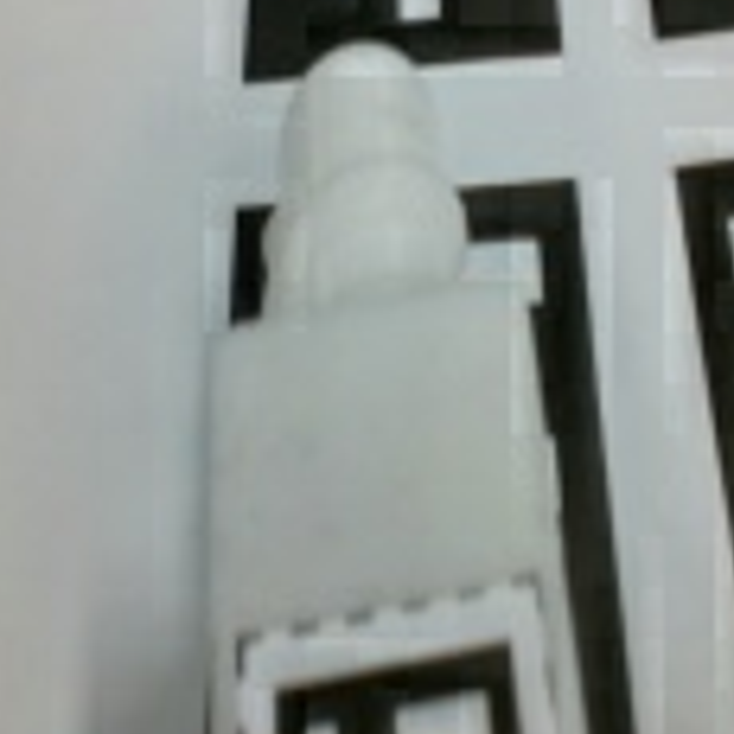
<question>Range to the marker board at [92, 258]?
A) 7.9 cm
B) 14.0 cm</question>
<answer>B</answer>
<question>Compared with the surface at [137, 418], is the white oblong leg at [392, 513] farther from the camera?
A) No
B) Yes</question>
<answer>A</answer>
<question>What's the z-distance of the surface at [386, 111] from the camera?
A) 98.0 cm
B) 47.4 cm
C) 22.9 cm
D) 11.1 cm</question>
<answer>D</answer>
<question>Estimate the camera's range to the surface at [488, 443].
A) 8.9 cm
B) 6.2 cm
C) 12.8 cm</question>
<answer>A</answer>
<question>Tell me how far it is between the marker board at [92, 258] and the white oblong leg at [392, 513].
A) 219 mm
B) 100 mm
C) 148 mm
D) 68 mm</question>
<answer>D</answer>
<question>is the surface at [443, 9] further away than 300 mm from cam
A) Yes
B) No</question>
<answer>B</answer>
